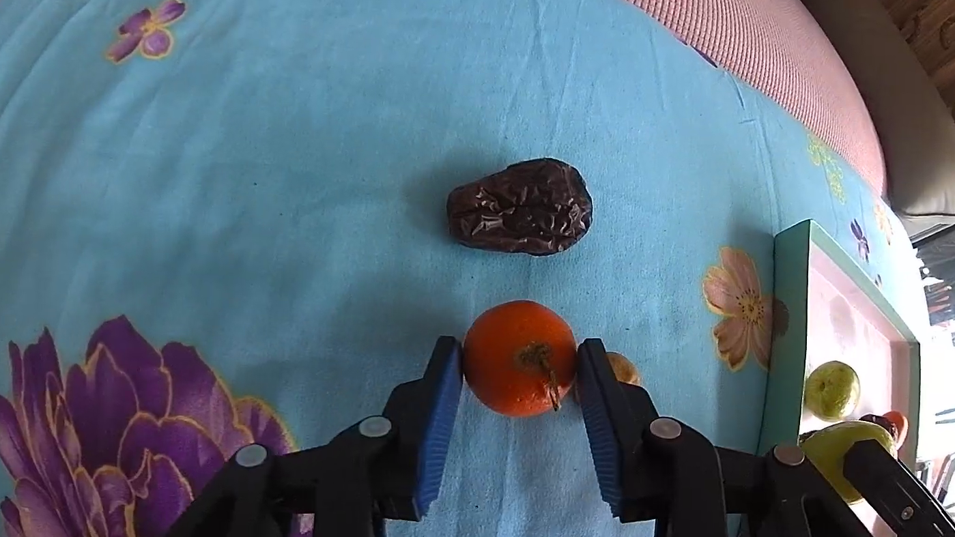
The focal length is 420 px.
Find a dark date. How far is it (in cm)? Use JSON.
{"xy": [532, 209], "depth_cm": 15.2}
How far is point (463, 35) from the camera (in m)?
0.193
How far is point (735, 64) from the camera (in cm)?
35.6
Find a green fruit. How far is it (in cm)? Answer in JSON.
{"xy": [831, 390], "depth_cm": 18.4}
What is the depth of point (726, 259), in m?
0.221
